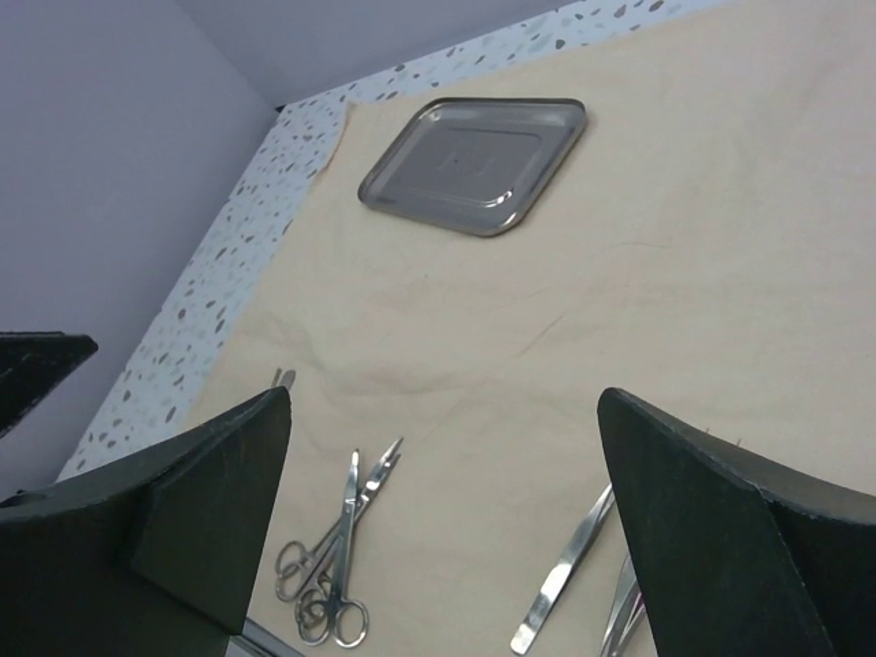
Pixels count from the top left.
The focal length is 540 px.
[INFO] sensor-to-cloth at pixel (689, 267) distance (inches): 14.3
[INFO] jaw tip to the thin silver instrument at pixel (585, 534) distance (inches): 7.9
[INFO] the cloth at pixel (689, 267) left/right of gripper: right
